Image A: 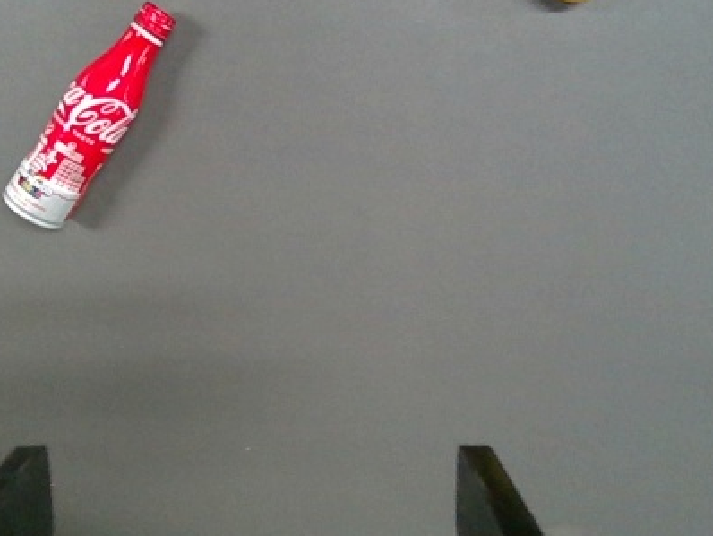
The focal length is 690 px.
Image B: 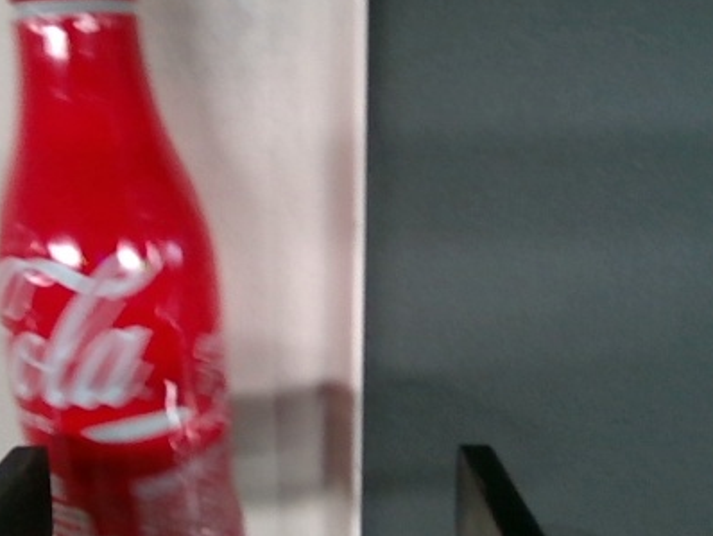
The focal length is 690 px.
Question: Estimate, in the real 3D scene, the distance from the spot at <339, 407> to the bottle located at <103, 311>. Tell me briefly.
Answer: Just about 3.7 inches.

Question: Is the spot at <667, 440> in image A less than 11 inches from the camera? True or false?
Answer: false

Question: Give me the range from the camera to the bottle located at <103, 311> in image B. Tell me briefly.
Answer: It's about 5.4 inches away.

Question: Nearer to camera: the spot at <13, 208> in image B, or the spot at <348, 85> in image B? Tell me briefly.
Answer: The spot at <13, 208> in image B is closer to the camera.

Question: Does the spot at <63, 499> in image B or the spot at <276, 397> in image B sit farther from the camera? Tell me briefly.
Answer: The spot at <276, 397> in image B lies farther out.

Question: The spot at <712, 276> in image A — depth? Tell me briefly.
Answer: It's about 23.6 inches away.

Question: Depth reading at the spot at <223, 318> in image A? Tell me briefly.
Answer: It's 22.8 inches away.

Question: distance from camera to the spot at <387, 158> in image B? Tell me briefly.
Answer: About 7.8 inches from the camera.

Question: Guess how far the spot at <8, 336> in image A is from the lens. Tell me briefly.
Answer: The spot at <8, 336> in image A sits about 22.4 inches away.

